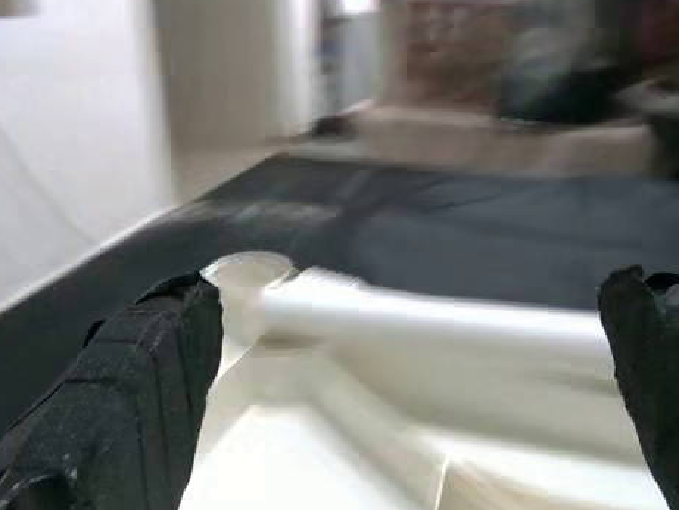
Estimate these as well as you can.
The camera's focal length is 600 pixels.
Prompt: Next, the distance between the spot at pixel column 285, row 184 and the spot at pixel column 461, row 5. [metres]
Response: 0.461 m

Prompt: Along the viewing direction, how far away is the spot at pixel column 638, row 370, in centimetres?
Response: 9.0 cm

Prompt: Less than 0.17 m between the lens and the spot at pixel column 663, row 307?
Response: yes

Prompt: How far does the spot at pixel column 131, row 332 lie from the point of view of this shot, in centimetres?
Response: 8.1 cm

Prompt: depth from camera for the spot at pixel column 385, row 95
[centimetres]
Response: 101.4 cm

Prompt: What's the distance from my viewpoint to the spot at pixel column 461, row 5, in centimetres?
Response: 92.4 cm

